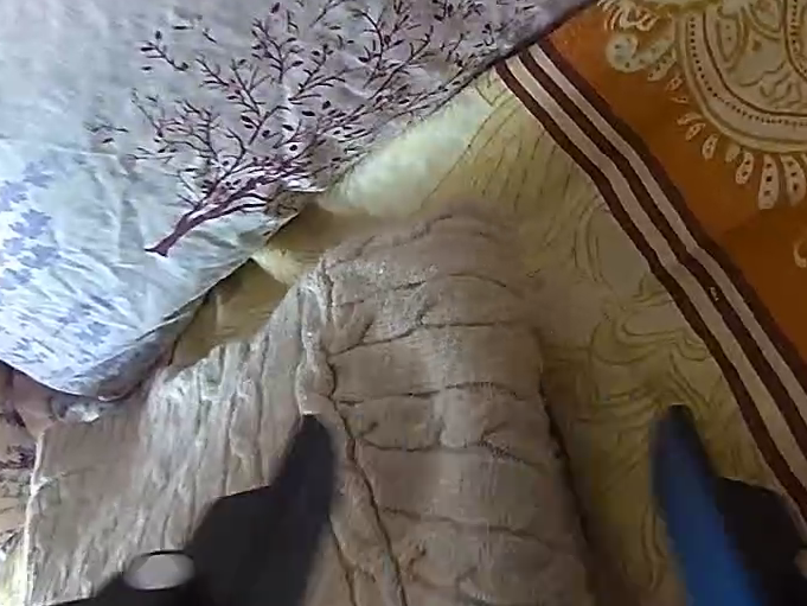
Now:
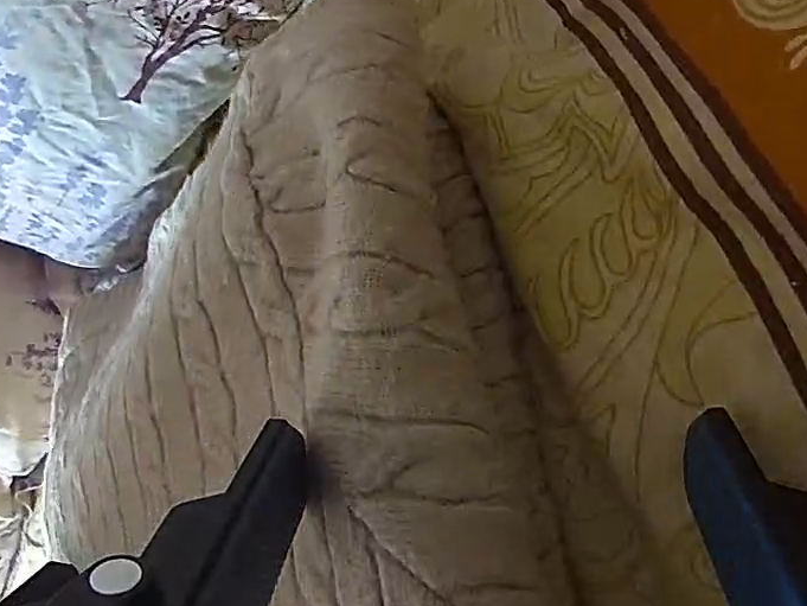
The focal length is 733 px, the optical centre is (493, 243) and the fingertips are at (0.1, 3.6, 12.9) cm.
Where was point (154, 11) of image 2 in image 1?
[205, 174]
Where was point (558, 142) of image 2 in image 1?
[649, 399]
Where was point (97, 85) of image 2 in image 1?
[126, 236]
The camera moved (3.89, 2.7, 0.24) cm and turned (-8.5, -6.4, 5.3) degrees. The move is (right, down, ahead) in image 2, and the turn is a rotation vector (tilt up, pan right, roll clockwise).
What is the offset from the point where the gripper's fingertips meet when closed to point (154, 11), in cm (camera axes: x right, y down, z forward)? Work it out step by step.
In image 1: (205, 174)
Lens distortion: too large to triangulate
Estimated depth ≈ 19.0 cm
Right of the camera ≈ -9.9 cm
Down from the camera ≈ -6.8 cm
From the fingertips = (right, down, depth) - fingertips = (-9.9, -6.8, 19.0) - (0.1, 3.6, 12.9) = (-10.0, -10.4, 6.1) cm
Would closing now pinch that exact spot? no
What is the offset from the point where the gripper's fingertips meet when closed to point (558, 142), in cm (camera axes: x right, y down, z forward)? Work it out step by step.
In image 1: (649, 399)
Lens distortion: small
Without the rotation = (649, 399) rotated by (8.5, 6.4, -5.3) degrees = (742, 272)
Parallax in x = 742 - 558 = 184 px
Pixels from centre = 742 - 493 = 249 px
Depth = (focal length * move right - pixels from centre * move ahead) / parallax = (733 * 3.89 - 249 * 0.24) / 184 = (2851.37 - 59.76) / 184 = 2791.61 / 184 = 15.2 cm
Right of the camera = (x - centre x) * depth / focal length = (558 - 493) * 15.2 / 733 = 1.3 cm
Down from the camera = (y - centre y) * depth / focal length = (142 - 243) * 15.2 / 733 = -2.1 cm
From the fingertips = (right, down, depth) - fingertips = (1.3, -2.1, 15.2) - (0.1, 3.6, 12.9) = (1.2, -5.7, 2.3) cm
Would closing now pinch that exact spot? no
